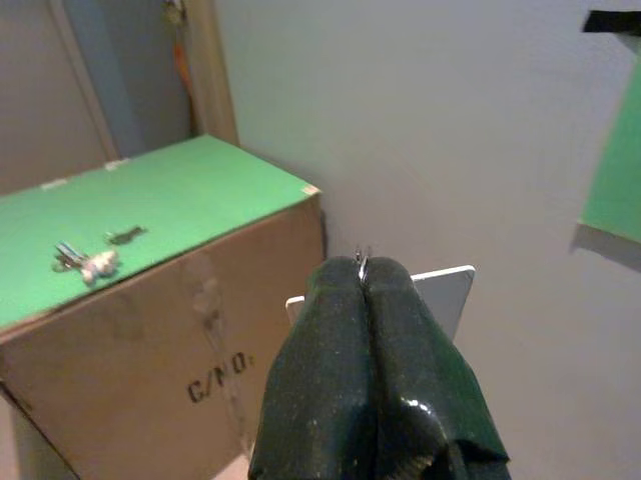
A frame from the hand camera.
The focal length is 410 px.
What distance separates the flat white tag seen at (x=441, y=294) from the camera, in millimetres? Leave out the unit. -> 113
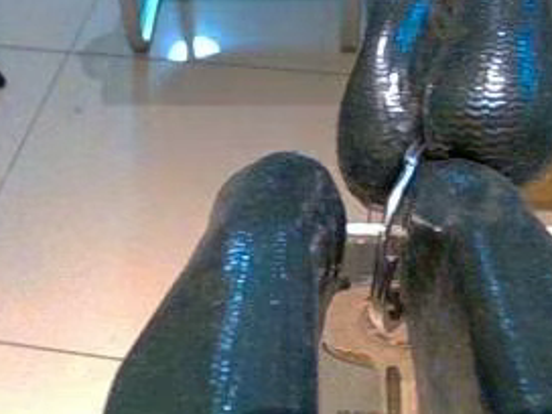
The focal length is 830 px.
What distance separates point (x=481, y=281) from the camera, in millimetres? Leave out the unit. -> 71
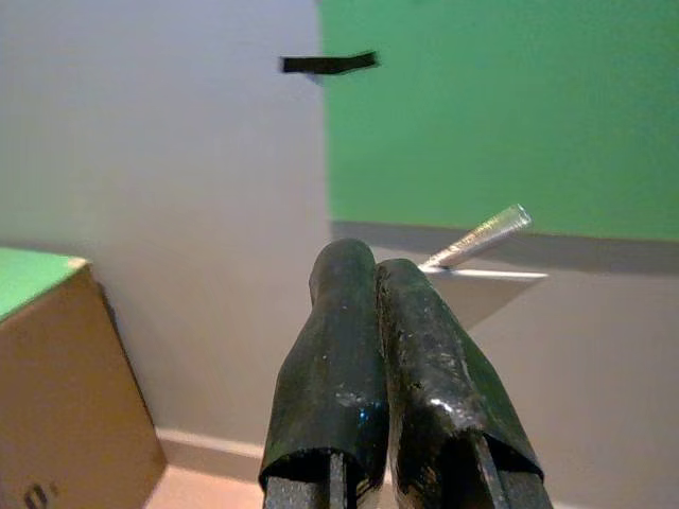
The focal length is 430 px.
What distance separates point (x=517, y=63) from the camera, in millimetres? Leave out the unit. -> 384
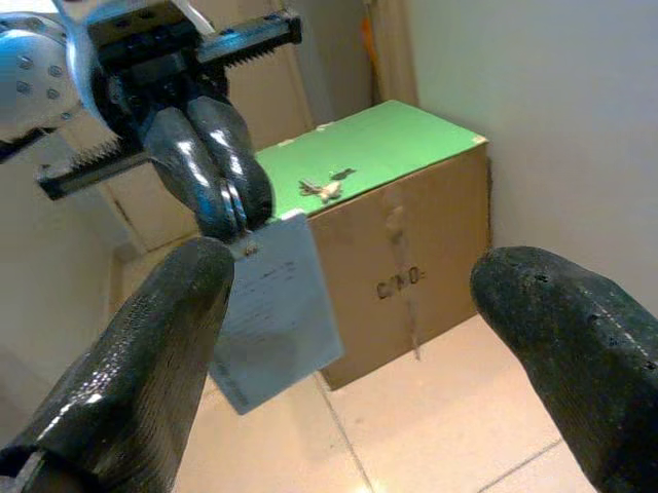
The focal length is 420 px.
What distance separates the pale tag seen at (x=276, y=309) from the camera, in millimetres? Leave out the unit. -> 152
